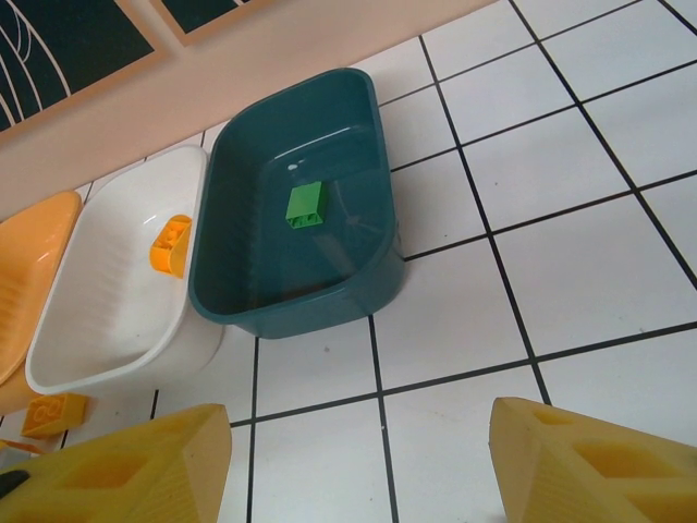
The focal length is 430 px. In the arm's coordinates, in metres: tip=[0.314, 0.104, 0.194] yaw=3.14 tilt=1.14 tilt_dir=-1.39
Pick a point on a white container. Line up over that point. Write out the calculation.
White container: pixel (120, 327)
Where the gripper would land: (491, 519)
Gap right in the image ≈ -0.321 m
Gap up in the image ≈ 0.181 m
Image right, in the arm's axes = (cos(yaw), sin(yaw)) = (cos(3.14), sin(3.14)) = (-1.000, 0.002)
Image up, in the arm's axes = (-sin(yaw), cos(yaw)) = (-0.002, -1.000)
Move = gap right × image right + gap up × image up = -0.321 × (-1.000, 0.002) + 0.181 × (-0.002, -1.000) = (0.321, -0.182) m
Target = tip + move = (0.314, 0.104) + (0.321, -0.182) = (0.635, -0.078) m
Distance to move = √(0.321² + (-0.182)²) = 0.369 m
Lined up already (within 0.02 m)? 0.369 ≥ 0.02, so no
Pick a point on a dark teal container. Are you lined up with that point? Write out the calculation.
Dark teal container: pixel (272, 278)
Where the gripper would land: (491, 519)
Gap right in the image ≈ -0.146 m
Gap up in the image ≈ 0.191 m
Image right, in the arm's axes = (cos(yaw), sin(yaw)) = (cos(3.14), sin(3.14)) = (-1.000, 0.002)
Image up, in the arm's axes = (-sin(yaw), cos(yaw)) = (-0.002, -1.000)
Move = gap right × image right + gap up × image up = -0.146 × (-1.000, 0.002) + 0.191 × (-0.002, -1.000) = (0.146, -0.191) m
Target = tip + move = (0.314, 0.104) + (0.146, -0.191) = (0.460, -0.087) m
Distance to move = √(0.146² + (-0.191)²) = 0.240 m
Lined up (within 0.02 m)? 0.240 ≥ 0.02, so no
